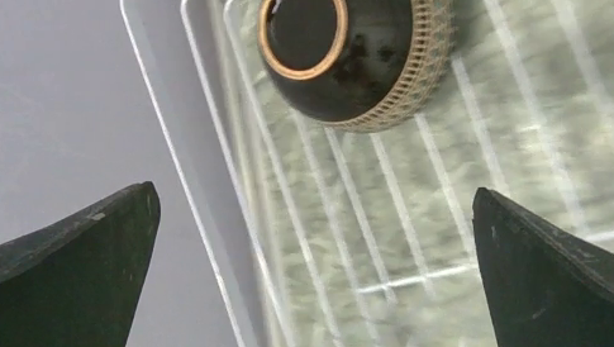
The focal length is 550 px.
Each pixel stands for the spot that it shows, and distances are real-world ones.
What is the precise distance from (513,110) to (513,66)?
0.024m

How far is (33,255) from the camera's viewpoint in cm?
9.7

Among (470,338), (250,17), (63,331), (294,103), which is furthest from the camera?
(250,17)

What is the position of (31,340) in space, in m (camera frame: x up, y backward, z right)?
(-0.027, -0.094, -0.045)

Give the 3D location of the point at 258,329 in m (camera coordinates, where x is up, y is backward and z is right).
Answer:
(-0.134, -0.484, -0.041)

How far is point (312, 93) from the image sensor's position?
0.273 metres

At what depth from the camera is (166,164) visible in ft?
1.413

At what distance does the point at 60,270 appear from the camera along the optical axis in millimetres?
101

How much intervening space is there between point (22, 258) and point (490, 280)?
0.328ft

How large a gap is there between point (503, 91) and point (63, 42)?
288mm

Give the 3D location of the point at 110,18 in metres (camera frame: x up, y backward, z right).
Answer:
(0.115, -0.402, -0.144)

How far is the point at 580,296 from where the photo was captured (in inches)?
3.28

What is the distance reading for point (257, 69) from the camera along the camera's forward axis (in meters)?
0.397

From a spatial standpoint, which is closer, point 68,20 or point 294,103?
point 294,103

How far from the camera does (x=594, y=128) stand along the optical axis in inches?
10.60

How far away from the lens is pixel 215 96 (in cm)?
45.9

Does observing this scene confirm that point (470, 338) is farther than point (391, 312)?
No

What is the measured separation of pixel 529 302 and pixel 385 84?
17.2cm

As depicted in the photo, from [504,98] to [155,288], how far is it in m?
0.281

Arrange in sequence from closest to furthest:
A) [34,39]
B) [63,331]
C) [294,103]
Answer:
[63,331] → [294,103] → [34,39]

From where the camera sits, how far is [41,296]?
96 mm

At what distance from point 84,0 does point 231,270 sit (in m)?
0.241

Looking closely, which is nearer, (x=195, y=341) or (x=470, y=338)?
(x=470, y=338)
